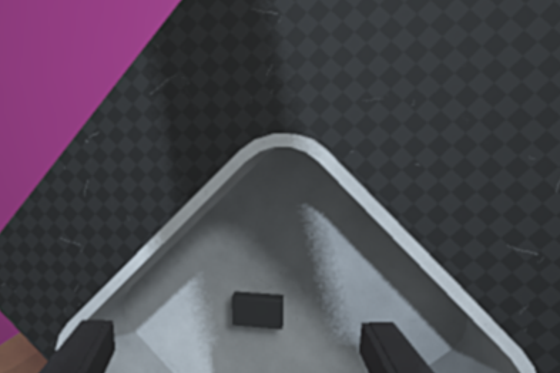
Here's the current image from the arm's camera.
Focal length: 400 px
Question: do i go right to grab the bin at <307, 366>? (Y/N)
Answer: Y

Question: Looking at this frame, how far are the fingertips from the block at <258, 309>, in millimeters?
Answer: 156 mm

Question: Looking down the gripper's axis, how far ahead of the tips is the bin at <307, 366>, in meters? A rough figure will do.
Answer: 0.14 m

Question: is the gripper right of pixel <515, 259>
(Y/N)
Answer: N

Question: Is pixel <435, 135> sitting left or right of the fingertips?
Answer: right

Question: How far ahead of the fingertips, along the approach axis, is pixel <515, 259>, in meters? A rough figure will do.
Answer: 0.13 m

